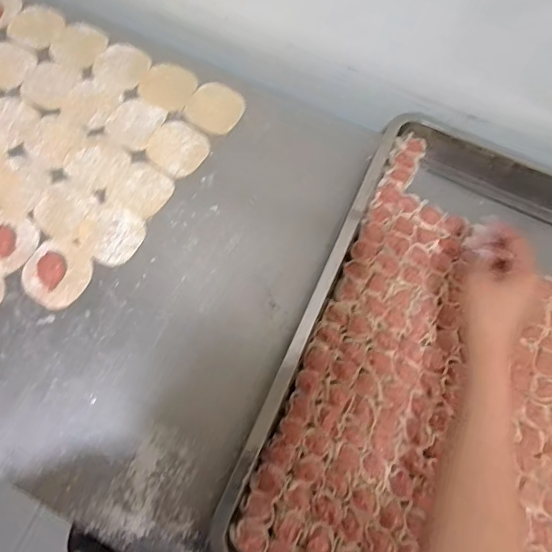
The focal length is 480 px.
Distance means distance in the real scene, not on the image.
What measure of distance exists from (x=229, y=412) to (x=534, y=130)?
0.531 m

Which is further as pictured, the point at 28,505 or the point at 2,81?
the point at 28,505

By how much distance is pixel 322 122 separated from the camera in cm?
70.0

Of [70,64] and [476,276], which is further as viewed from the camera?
[70,64]

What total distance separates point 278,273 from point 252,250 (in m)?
0.044

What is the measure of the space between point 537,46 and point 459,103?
0.347 ft

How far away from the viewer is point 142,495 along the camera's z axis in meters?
0.513

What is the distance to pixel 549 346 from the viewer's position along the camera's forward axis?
0.598 meters

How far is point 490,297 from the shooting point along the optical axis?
0.443m

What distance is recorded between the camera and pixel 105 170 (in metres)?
0.612

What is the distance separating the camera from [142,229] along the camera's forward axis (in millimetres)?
595

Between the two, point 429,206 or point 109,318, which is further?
point 429,206

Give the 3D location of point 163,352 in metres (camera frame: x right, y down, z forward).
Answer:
(-0.135, 0.087, 0.557)

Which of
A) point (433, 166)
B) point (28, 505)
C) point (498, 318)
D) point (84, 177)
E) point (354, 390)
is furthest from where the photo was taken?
point (28, 505)

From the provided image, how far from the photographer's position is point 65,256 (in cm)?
56.8

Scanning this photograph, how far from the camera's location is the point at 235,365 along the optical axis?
22.30 inches

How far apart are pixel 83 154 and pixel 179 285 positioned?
233 millimetres

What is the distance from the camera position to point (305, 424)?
0.531 meters

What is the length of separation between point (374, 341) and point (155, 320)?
256 millimetres

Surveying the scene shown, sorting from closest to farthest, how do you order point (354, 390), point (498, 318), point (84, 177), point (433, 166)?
point (498, 318) < point (354, 390) < point (84, 177) < point (433, 166)

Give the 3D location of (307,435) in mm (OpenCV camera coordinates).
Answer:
(28, 164, 527)

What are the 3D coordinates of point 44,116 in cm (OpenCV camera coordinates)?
(-33.0, -22.8, 62.1)

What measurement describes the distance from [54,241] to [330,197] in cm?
36.5
